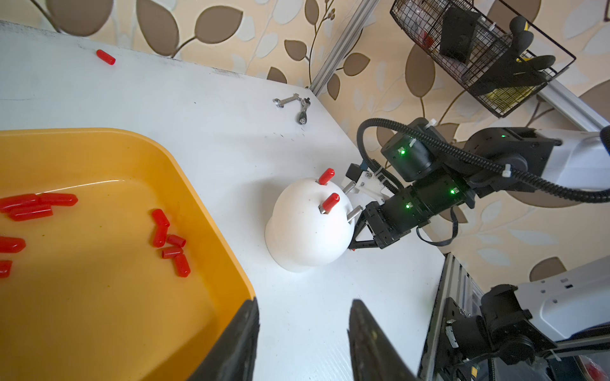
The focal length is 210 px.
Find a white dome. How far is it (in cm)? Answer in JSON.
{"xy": [304, 231], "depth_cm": 25.2}
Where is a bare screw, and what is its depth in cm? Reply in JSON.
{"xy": [355, 213], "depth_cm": 26.4}
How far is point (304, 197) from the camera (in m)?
0.27
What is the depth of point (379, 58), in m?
0.70
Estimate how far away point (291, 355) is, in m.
0.25
